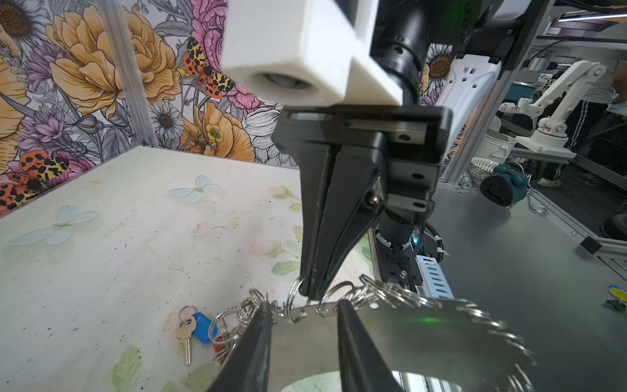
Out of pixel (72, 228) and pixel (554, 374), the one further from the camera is pixel (72, 228).
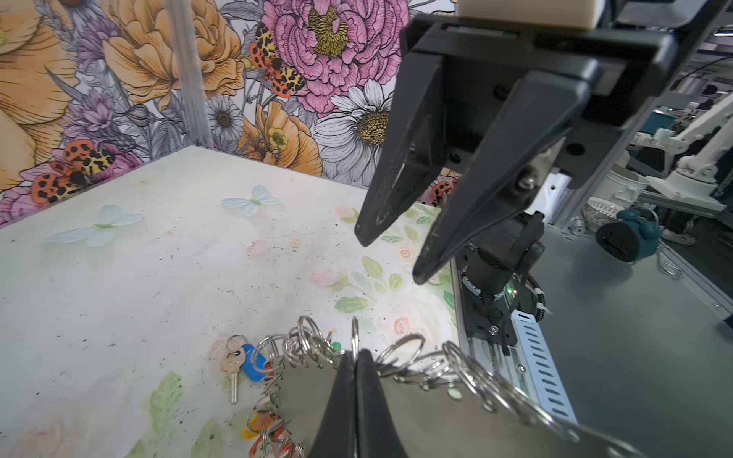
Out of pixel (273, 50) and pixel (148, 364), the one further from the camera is pixel (273, 50).
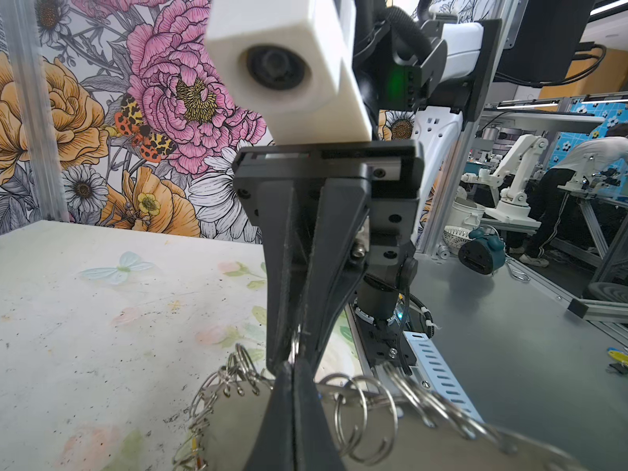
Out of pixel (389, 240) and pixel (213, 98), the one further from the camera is pixel (213, 98).
